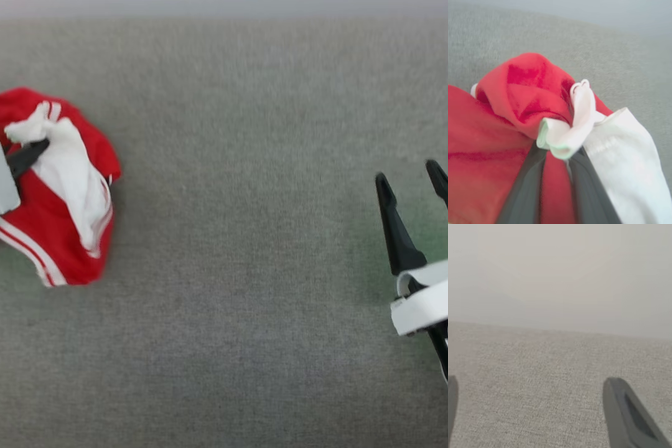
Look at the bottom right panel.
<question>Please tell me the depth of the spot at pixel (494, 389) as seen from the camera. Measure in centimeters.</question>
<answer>~25.7 centimeters</answer>
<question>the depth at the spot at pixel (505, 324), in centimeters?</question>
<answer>~55.1 centimeters</answer>
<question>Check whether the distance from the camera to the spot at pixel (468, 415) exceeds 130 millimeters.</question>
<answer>yep</answer>
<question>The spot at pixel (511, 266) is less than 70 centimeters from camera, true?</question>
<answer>yep</answer>
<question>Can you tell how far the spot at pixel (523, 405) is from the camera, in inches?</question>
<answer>~9.5 inches</answer>
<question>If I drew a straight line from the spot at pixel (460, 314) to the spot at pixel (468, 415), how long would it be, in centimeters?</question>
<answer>~34.7 centimeters</answer>
